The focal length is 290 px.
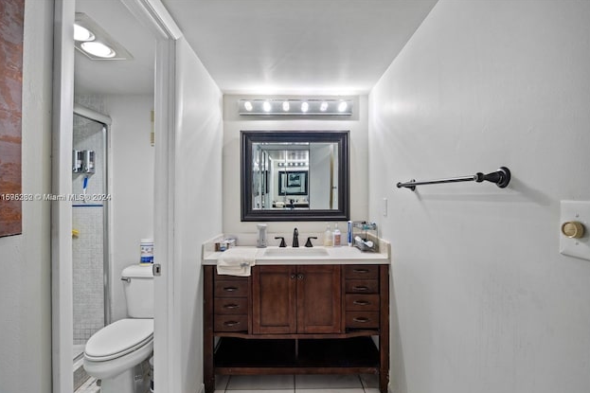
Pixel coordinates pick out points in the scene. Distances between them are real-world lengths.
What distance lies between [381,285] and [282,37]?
169 centimetres

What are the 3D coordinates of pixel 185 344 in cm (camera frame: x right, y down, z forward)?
(-64, 86, 169)

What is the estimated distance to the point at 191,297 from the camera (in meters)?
1.80

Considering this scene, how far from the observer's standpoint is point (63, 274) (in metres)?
0.78

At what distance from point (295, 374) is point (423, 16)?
7.82ft

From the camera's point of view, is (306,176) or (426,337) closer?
(426,337)

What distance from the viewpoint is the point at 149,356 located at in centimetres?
183

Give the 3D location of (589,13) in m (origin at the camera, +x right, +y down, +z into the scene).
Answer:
(0.65, -0.40, 0.65)

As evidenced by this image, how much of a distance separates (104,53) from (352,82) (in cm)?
169

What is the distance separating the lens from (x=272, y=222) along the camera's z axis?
2597 mm

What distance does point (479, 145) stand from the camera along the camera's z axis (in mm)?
1018

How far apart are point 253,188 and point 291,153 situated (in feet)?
1.51

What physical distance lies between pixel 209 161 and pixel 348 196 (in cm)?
123

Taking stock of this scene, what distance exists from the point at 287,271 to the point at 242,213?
0.79 metres

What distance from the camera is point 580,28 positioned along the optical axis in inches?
26.1

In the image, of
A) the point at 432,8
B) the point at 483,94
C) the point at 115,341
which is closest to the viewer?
the point at 483,94

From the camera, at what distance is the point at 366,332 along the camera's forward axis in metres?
2.00

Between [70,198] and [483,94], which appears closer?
[70,198]

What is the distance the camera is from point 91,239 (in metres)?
2.03

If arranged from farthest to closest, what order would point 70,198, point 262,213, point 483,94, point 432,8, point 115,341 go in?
point 262,213 → point 115,341 → point 432,8 → point 483,94 → point 70,198

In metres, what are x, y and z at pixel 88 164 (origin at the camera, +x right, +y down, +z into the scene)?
(-1.25, -0.20, 1.75)

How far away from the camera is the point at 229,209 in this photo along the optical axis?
257 centimetres

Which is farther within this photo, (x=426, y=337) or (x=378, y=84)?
(x=378, y=84)
